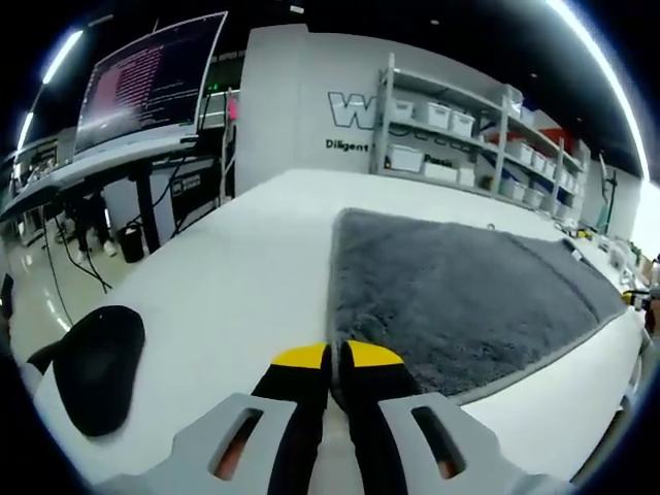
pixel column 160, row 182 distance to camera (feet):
4.7
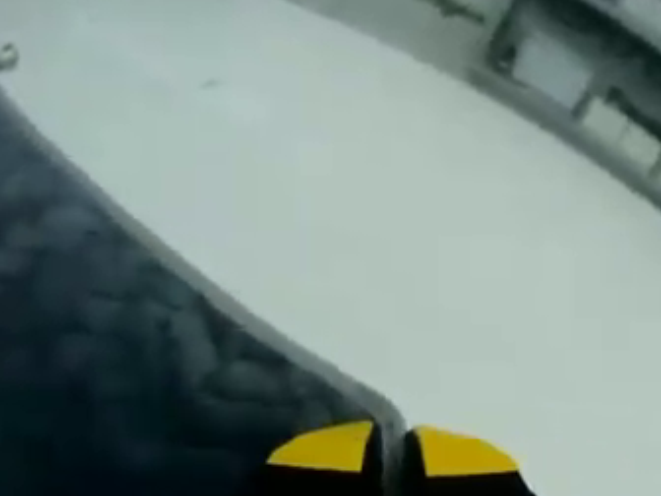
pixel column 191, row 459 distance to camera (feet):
0.3
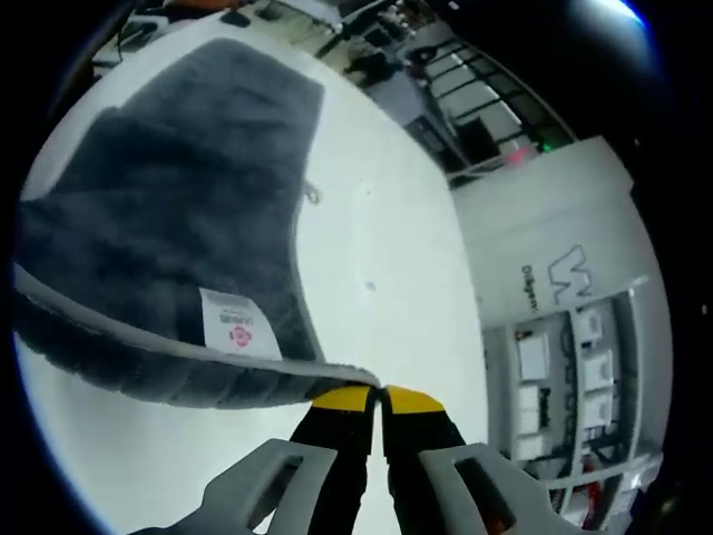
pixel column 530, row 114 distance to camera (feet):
9.3
